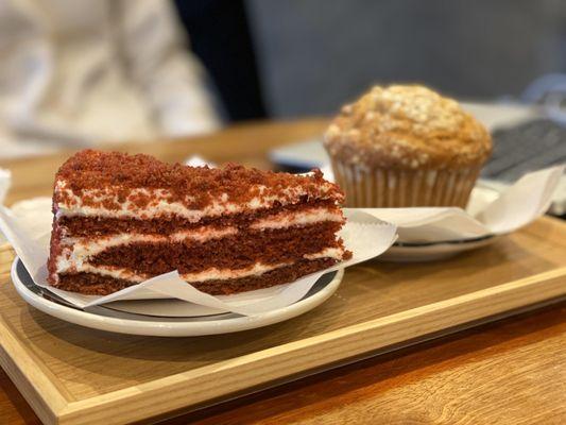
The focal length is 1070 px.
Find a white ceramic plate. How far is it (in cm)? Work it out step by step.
Pixel: (167, 324)
Edge pixels: (23, 299), (326, 299)
Apparent size = 326 - 23 = 303 px
Real size: about 12.9 cm
Distance = focal length * real size / apparent size = 1070 * 12.9 / 303 = 45.6 cm
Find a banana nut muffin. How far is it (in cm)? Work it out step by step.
Pixel: (407, 149)
Edge pixels: (324, 142), (490, 153)
Apparent size = sqrt((490 - 324)^2 + (153 - 142)^2) = 166 px
Real size: about 9.5 cm
Distance = focal length * real size / apparent size = 1070 * 9.5 / 166 = 61.2 cm
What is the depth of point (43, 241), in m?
0.531
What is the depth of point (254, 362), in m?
0.451
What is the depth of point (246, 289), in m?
0.508
